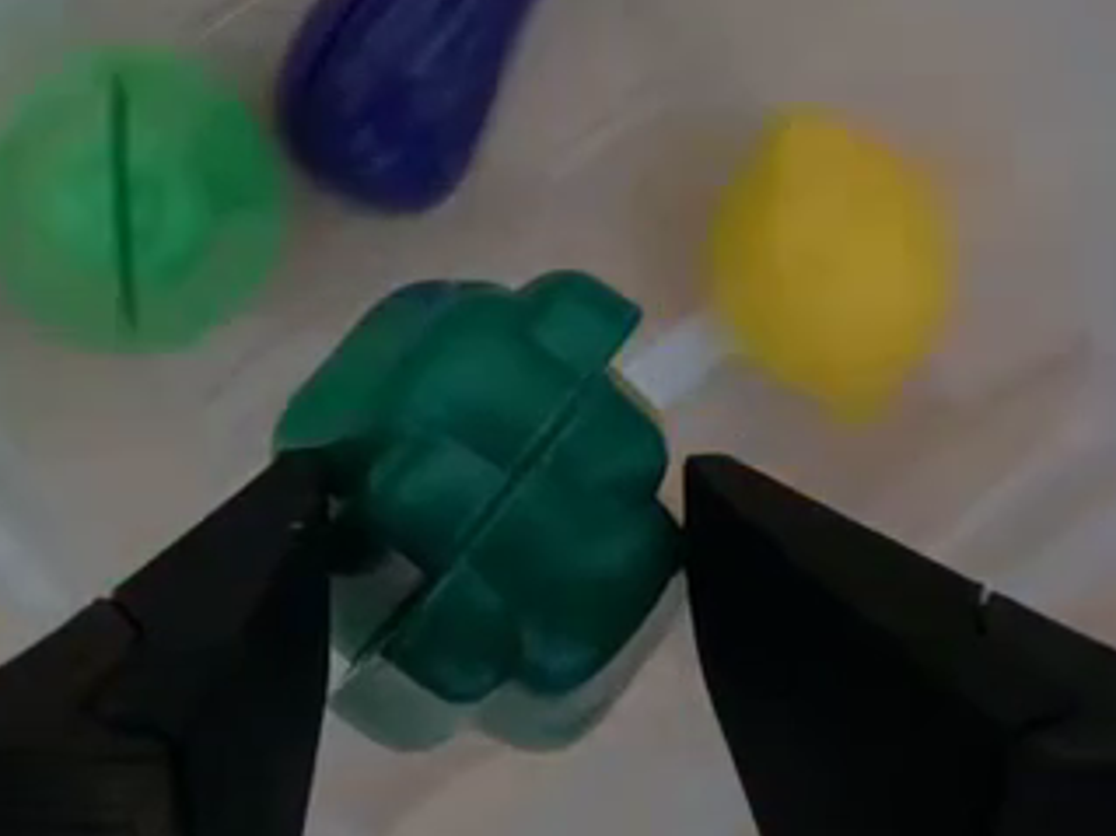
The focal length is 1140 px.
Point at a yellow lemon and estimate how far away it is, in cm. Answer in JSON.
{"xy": [830, 236], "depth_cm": 19.0}
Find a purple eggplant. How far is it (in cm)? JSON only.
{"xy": [411, 33], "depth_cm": 17.7}
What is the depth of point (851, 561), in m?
0.080
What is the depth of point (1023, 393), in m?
0.251
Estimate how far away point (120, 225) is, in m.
0.151
